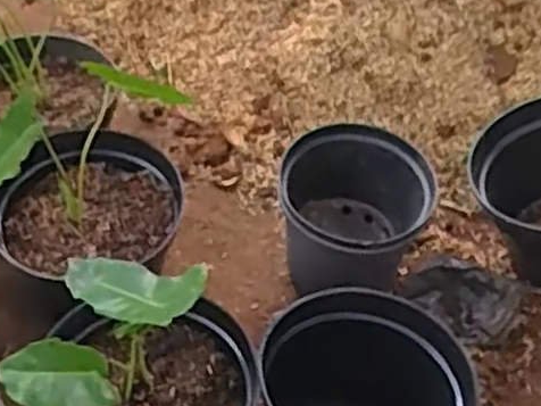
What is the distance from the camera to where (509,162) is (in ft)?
3.011

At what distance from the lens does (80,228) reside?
31.25 inches

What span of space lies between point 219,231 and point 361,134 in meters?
0.199

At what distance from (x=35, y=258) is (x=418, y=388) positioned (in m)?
0.382

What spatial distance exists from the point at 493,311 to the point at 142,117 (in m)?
0.479

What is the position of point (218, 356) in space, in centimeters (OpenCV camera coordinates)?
(-4.4, 13.1, 71.2)

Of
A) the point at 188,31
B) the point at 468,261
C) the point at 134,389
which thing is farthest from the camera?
the point at 188,31

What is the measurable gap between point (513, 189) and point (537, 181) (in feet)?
0.088

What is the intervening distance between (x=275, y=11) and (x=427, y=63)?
19.9 cm

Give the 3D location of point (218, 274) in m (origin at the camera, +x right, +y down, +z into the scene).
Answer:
(-0.054, 0.075, 0.880)

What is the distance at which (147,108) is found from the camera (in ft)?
3.391

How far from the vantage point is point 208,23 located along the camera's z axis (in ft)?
3.479

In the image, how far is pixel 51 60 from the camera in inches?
36.95

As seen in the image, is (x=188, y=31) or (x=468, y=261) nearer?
(x=468, y=261)

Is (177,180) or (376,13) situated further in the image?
(376,13)

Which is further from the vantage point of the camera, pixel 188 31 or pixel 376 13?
pixel 188 31

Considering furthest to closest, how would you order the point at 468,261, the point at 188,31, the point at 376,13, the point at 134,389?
the point at 188,31 → the point at 376,13 → the point at 468,261 → the point at 134,389

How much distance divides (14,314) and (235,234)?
250 millimetres

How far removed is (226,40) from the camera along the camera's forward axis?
105.4 centimetres

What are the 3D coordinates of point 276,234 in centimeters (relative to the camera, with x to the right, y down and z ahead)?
(0.7, 3.6, 93.7)

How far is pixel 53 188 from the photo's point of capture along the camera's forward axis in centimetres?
82.6

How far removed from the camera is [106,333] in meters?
0.703

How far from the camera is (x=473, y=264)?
88.2cm
